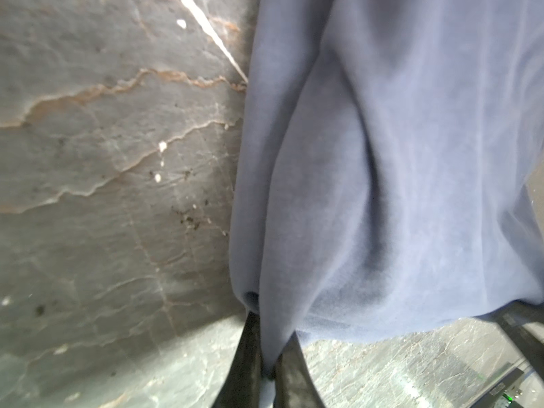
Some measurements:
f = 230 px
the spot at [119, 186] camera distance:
3 inches
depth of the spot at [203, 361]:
4 inches
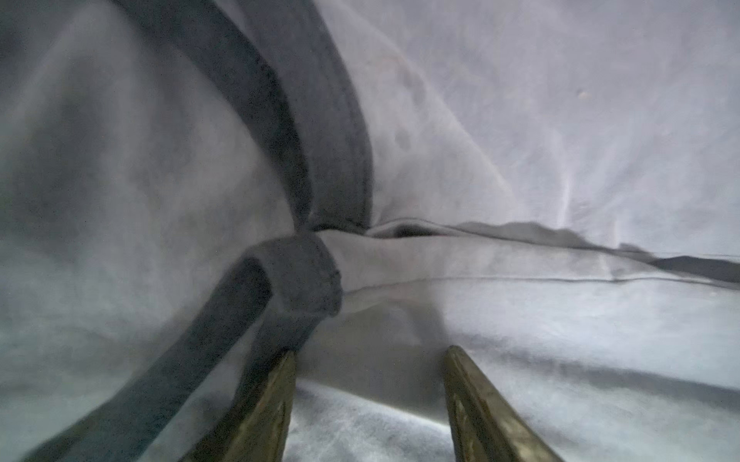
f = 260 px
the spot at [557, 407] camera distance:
4 inches
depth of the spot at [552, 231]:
4 inches
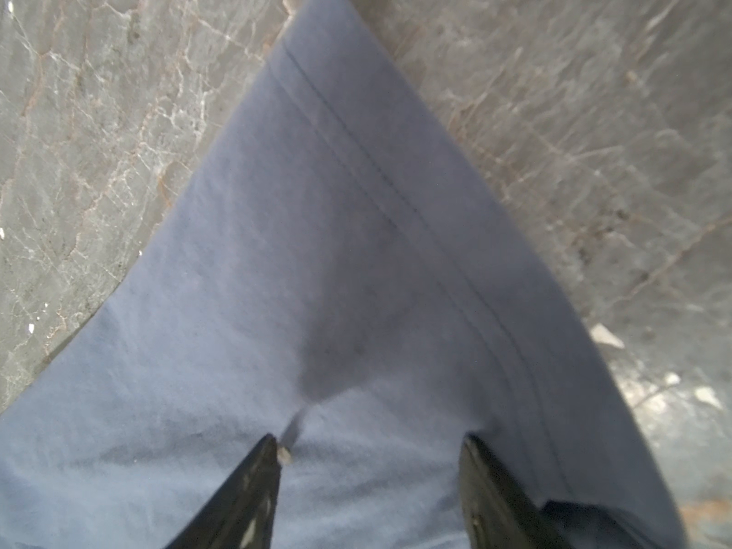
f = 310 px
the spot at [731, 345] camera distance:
3 inches
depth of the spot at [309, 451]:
5 inches
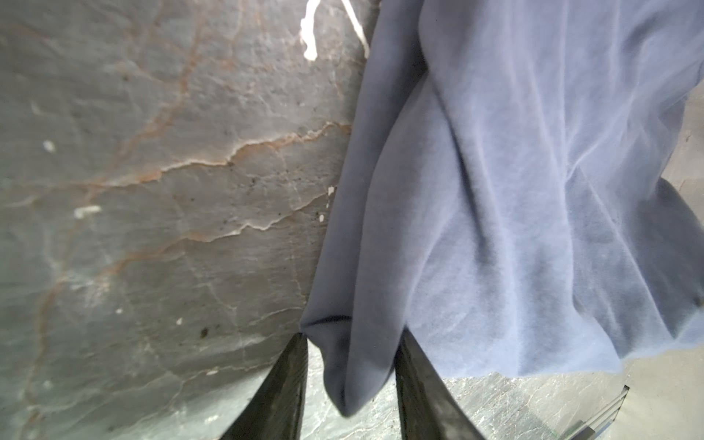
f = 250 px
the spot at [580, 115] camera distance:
4 inches
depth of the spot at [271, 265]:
3 inches
